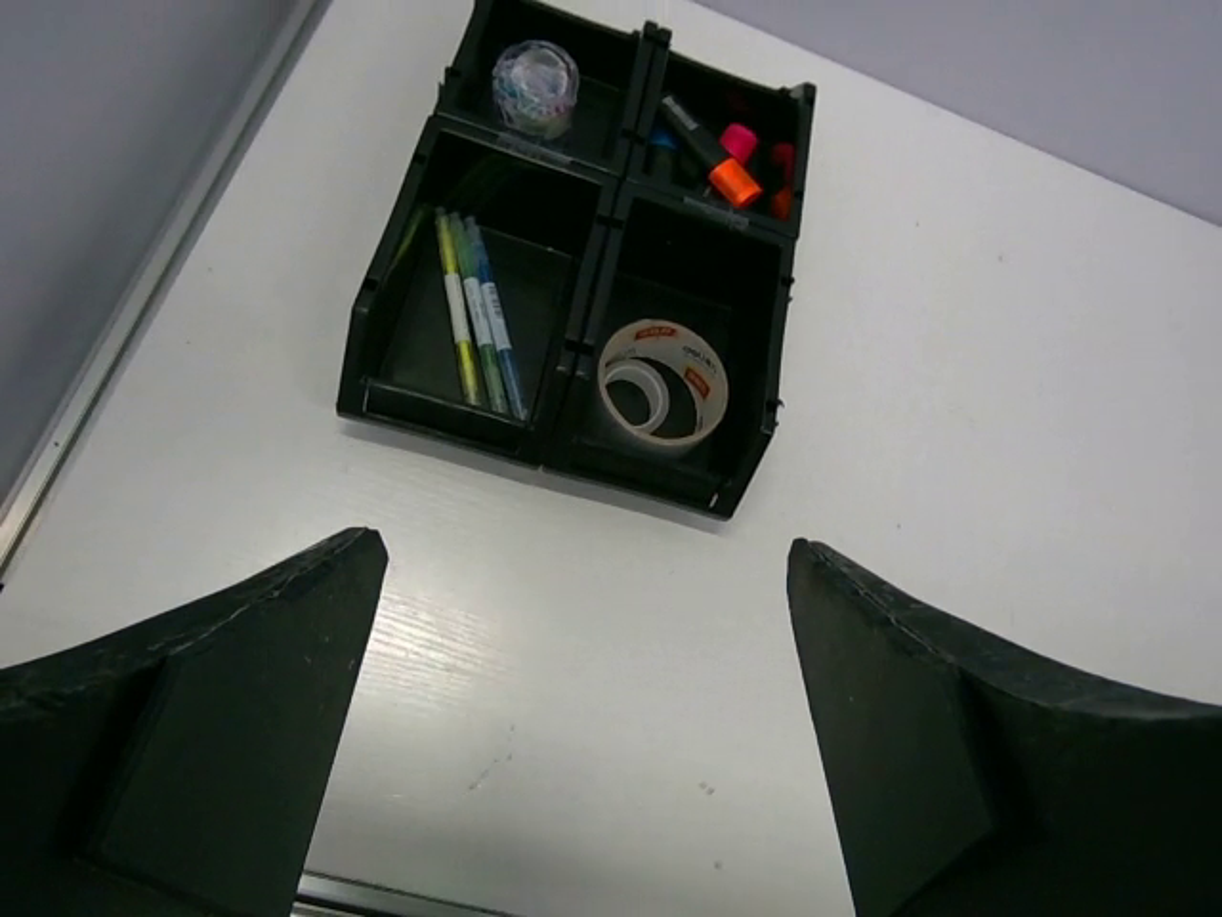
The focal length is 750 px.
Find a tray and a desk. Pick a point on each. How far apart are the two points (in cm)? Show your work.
Tray: at (459, 417), depth ≈ 42.7 cm
Desk: at (573, 746), depth ≈ 42.1 cm
Difference across the image ≈ 19.6 cm
Depth difference = 42.7 - 42.1 = 0.6 cm
Distance = sqrt(difference across the image^2 + depth difference^2) = sqrt(19.6^2 + 0.6^2) = 19.6 cm
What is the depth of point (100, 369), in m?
0.43
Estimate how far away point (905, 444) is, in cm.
54.3
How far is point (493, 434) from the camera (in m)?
0.43
